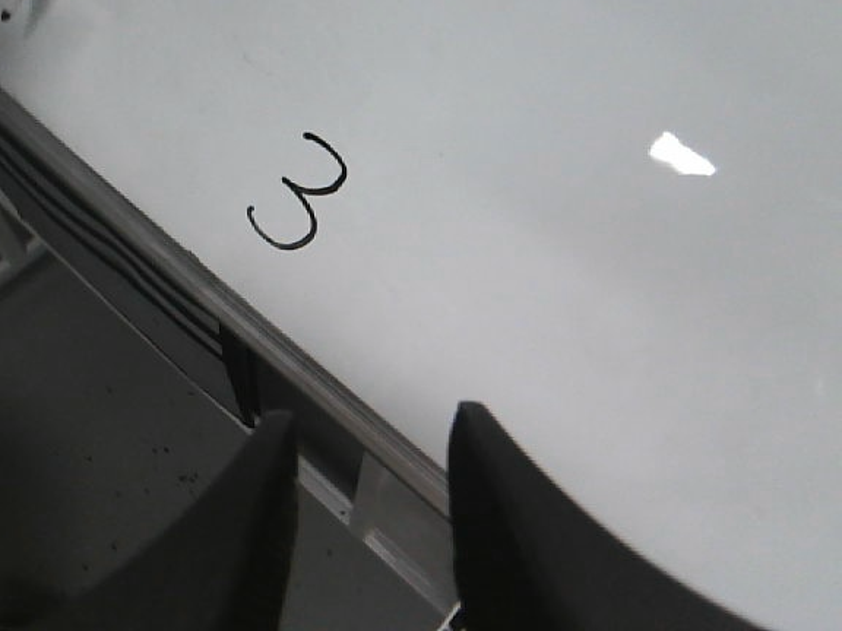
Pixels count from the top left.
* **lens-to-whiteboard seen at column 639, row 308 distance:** 29.4 cm
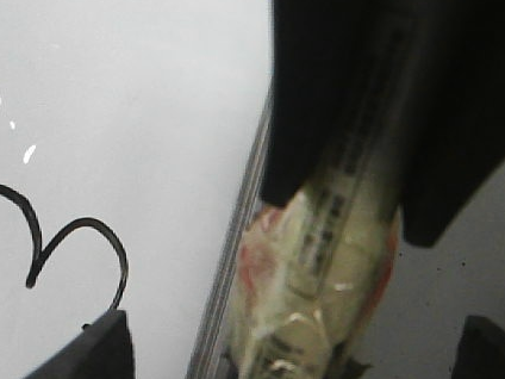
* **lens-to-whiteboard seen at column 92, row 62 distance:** 23.8 cm
